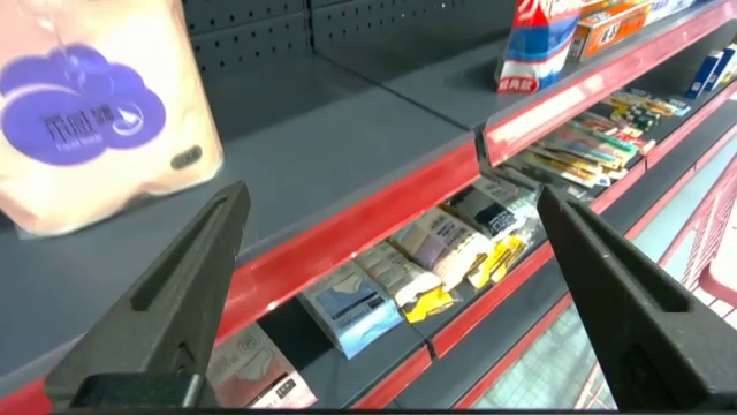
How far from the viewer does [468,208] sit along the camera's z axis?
2.509 feet

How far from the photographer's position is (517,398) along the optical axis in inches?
41.51

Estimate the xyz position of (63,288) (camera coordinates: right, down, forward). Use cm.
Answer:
(-20.3, 5.1, 25.2)

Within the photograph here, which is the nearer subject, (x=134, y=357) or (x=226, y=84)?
(x=134, y=357)

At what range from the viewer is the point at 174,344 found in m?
0.079

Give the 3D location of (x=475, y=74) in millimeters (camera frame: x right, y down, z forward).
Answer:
(135, -173, 475)

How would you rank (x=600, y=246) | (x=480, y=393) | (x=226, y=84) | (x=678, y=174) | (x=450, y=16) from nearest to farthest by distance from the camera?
1. (x=600, y=246)
2. (x=226, y=84)
3. (x=450, y=16)
4. (x=480, y=393)
5. (x=678, y=174)

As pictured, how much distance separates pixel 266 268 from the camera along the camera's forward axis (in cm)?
27.0

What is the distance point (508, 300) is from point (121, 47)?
1112 mm

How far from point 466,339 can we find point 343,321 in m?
0.540

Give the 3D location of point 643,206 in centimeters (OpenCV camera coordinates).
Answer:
(100.6, -1.8, 137.3)

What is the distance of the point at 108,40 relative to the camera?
23.2cm

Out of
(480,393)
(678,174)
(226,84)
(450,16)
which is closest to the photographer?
(226,84)

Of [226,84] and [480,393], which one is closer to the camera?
[226,84]

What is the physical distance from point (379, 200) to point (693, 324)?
24.8 centimetres

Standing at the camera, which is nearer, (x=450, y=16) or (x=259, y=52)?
(x=259, y=52)

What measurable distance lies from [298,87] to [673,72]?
155.0cm

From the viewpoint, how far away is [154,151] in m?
0.282

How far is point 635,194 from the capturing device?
141.3cm

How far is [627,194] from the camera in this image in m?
1.409

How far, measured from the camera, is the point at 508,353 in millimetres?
1019

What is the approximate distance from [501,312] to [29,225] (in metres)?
1.075

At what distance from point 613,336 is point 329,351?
1.958 feet
